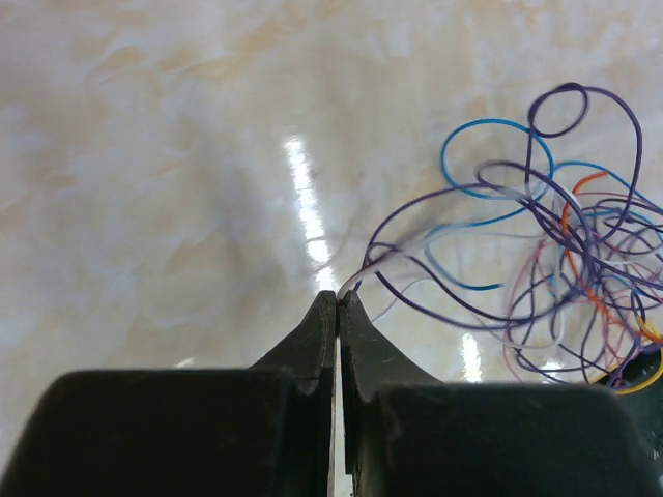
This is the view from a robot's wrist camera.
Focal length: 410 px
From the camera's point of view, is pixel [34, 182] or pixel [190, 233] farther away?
pixel [190, 233]

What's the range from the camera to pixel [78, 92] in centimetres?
13.0

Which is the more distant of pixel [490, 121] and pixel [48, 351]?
pixel [490, 121]

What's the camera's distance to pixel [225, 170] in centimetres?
15.5

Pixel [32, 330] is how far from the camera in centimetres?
13.5

